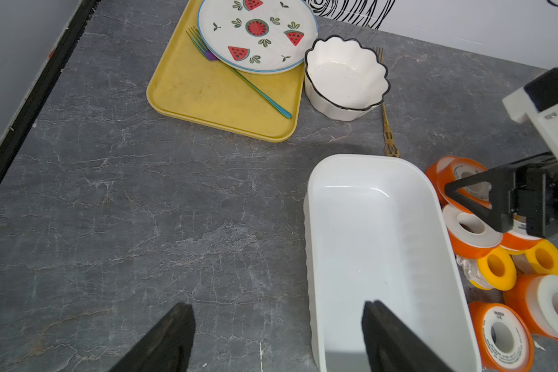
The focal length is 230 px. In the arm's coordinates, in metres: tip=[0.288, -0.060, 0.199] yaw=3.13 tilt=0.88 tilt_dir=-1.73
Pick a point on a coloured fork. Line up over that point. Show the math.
Coloured fork: at (238, 75)
Spot straight below the gripper: (249, 293)
Gap right in the picture ≈ -0.032 m
Gap up in the picture ≈ 0.304 m
Picture right, in the arm's axes = (cos(yaw), sin(yaw)) = (cos(3.13), sin(3.13)) = (-1.000, 0.012)
Picture up, in the arm's axes = (-sin(yaw), cos(yaw)) = (-0.012, -1.000)
Move = gap right · picture right + gap up · picture up = -0.032 · (-1.000, 0.012) + 0.304 · (-0.012, -1.000) = (0.028, -0.304) m
New position = tip + move = (0.288, -0.060) + (0.028, -0.304) = (0.316, -0.364) m
Distance to move = √(0.028² + (-0.304)²) = 0.305 m
Lined up already (within 0.02 m)? 0.305 ≥ 0.02, so no
